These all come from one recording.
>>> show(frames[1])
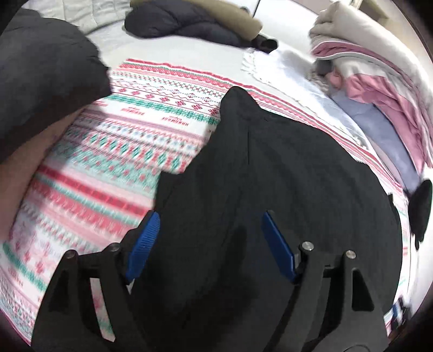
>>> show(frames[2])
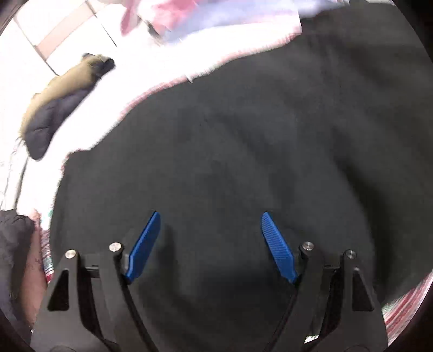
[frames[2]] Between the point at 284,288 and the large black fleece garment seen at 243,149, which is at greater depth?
large black fleece garment seen at 243,149
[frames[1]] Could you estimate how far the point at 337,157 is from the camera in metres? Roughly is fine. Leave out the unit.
0.22
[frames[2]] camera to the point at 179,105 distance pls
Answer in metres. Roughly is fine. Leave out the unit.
0.21
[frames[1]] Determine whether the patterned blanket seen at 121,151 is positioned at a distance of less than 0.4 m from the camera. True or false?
true
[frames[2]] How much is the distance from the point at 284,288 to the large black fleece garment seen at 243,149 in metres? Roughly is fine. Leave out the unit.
0.13
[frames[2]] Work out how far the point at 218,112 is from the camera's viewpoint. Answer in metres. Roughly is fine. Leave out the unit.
0.18
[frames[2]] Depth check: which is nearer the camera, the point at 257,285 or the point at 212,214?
point at 257,285
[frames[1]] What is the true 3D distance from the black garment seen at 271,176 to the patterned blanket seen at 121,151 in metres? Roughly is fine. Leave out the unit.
0.18
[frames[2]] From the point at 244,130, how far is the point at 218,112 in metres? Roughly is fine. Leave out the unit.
0.04
